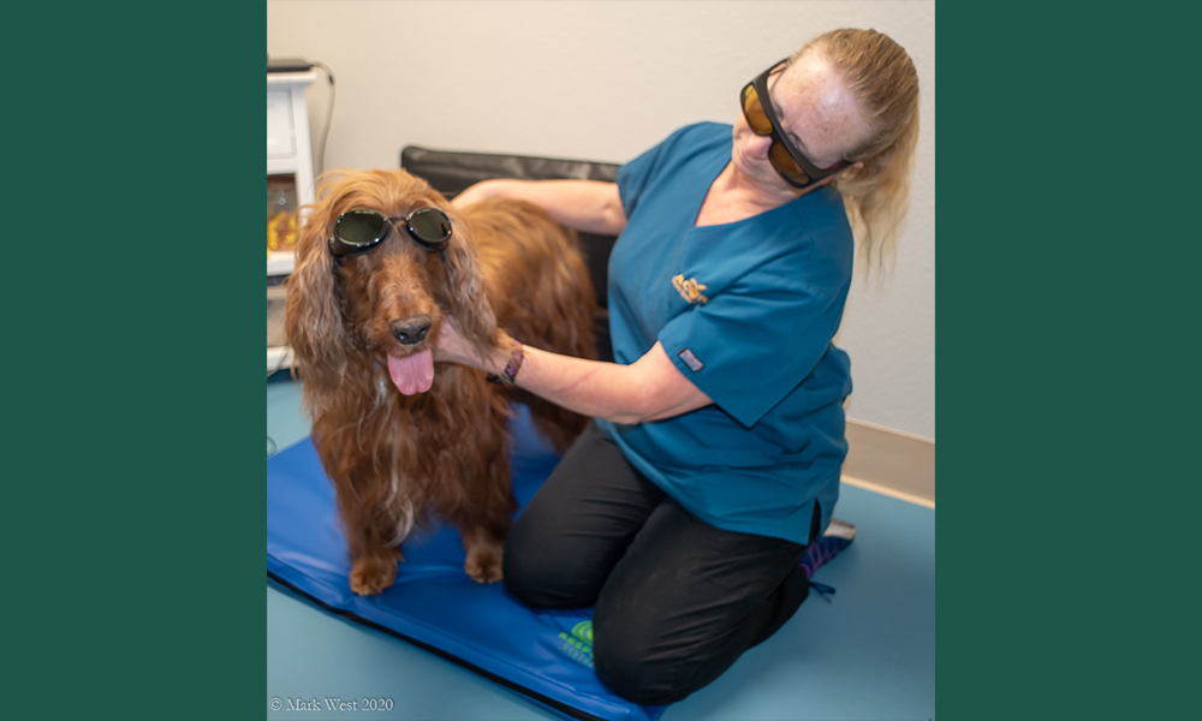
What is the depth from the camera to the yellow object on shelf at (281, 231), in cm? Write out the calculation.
Edge pixels: (283, 211), (283, 251)
Physical span across the line of sight ≈ 19.4 cm
Span in the image = 251 − 211 = 40 px
Focal length ≈ 800 px
Depth = focal length × physical span / span in the image = 800 × 19.4 / 40 = 388.0 cm
